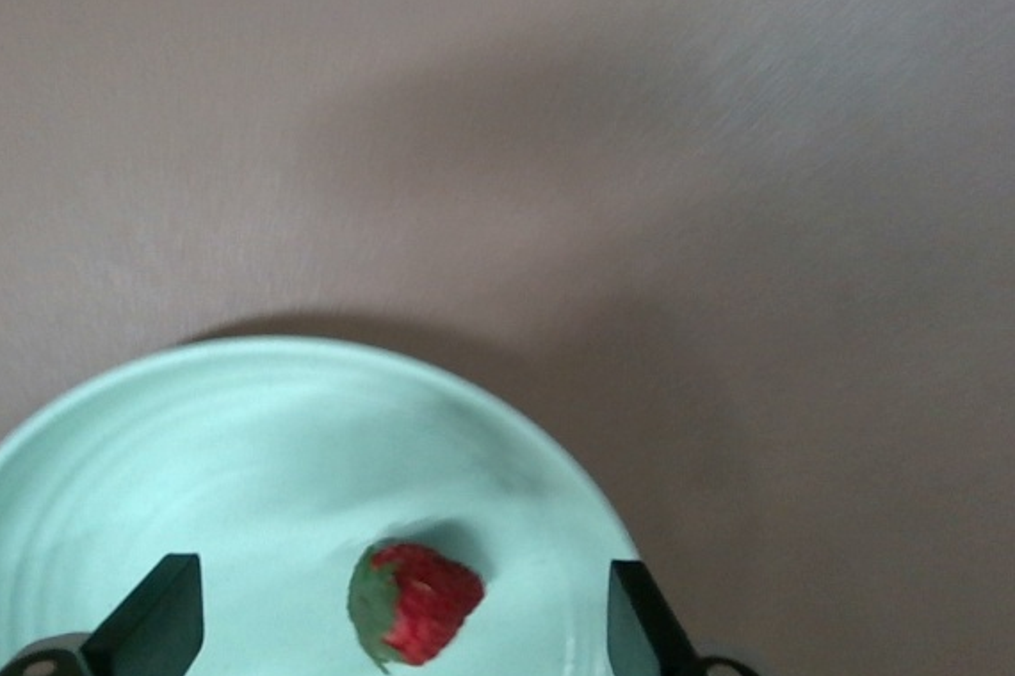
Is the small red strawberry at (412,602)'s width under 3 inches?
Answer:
Yes
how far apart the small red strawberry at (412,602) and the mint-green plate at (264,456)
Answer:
2.2 inches
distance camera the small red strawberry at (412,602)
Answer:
7.0 inches
